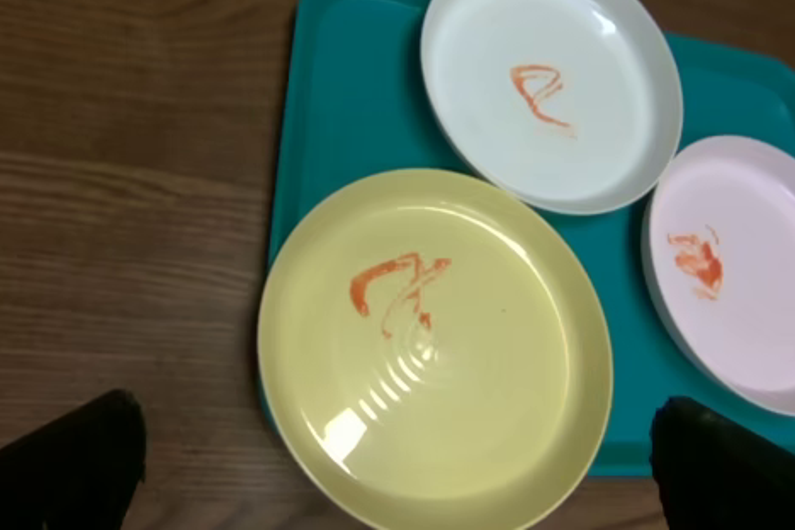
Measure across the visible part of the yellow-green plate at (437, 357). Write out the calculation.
Real size ~ 18.2 cm
Edge pixels: (259, 349), (608, 349)
Apparent size = 608 - 259 = 349 px
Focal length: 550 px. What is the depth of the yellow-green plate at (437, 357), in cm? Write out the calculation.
Distance = focal length * real size / apparent size = 550 * 18.2 / 349 = 28.7 cm
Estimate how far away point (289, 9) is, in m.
0.347
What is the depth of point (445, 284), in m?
0.302
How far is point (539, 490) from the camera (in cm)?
26.2
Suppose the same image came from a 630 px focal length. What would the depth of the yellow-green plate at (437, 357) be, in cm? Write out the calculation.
Distance = focal length * real size / apparent size = 630 * 18.2 / 349 = 32.9 cm
